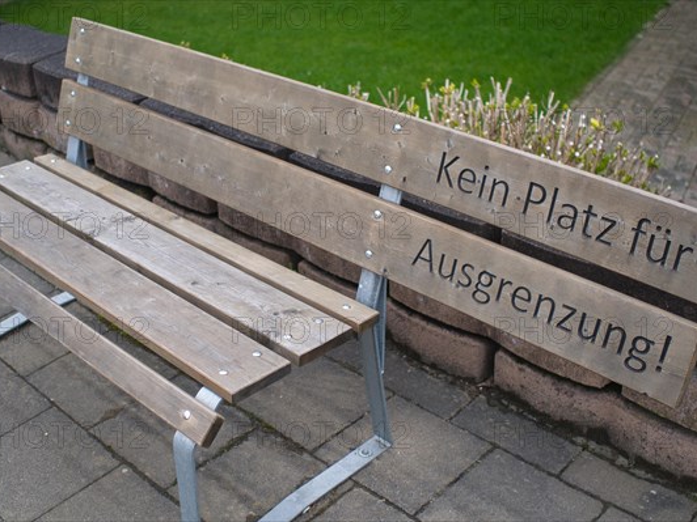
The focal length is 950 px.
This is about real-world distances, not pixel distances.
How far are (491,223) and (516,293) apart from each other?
204 millimetres

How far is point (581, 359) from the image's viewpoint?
7.74 ft

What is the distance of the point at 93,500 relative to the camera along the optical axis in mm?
2787

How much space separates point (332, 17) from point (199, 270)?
468 cm

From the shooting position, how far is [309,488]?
2789mm

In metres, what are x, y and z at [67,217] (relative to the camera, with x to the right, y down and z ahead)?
(-0.93, -0.14, 3.16)

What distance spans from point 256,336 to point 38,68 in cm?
238

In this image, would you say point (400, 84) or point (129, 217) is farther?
point (400, 84)

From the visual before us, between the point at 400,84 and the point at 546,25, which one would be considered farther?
the point at 546,25

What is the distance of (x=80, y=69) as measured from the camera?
3.63m

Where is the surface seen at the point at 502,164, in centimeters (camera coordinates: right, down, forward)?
(40, -25, 243)

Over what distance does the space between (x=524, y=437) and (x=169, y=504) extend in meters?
1.10

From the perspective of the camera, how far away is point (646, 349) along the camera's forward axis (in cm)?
222

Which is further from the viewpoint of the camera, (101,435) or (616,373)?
(101,435)

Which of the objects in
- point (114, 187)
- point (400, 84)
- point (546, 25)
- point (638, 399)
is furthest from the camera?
point (546, 25)

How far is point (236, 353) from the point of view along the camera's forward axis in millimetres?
2418

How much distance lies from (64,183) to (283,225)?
96cm

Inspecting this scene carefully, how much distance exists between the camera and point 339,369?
11.0 ft

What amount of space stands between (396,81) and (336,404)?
309cm

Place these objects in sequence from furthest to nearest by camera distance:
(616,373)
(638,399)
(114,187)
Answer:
(114,187), (638,399), (616,373)

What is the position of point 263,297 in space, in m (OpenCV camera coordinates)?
(-0.24, 0.10, 2.67)

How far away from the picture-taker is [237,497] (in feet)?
9.15

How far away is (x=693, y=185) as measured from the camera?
16.0 ft
